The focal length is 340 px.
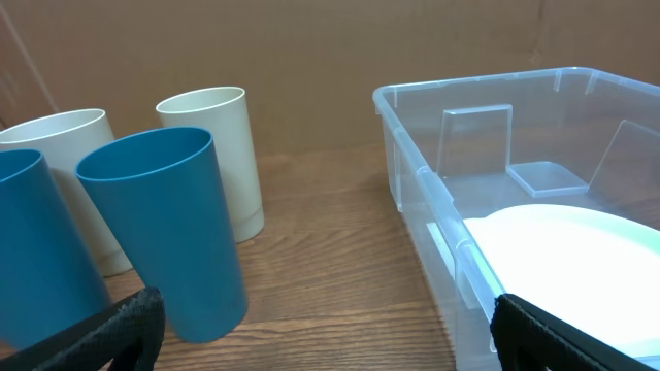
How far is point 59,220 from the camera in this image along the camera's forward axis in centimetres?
24.6

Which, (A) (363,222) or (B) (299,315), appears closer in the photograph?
(B) (299,315)

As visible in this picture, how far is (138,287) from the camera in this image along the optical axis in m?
0.350

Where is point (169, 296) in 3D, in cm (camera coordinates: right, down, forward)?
(-12.3, 8.3, 25.3)

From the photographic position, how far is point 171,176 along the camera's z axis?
20.7cm

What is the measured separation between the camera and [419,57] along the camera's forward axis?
552 millimetres

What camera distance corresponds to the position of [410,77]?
567 millimetres

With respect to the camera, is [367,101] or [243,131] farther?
[367,101]

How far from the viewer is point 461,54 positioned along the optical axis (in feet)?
1.816

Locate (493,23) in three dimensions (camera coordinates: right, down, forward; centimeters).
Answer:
(25.9, -26.2, 53.2)

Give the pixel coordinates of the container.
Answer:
(433,155)

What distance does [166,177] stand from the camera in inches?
8.10

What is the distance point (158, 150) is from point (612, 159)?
0.462 m

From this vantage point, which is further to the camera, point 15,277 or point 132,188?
point 15,277

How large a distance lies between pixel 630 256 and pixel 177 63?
2.033 feet

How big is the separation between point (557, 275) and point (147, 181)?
1.055ft

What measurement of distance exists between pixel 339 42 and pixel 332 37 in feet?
0.046

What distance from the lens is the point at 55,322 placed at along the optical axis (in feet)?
0.829
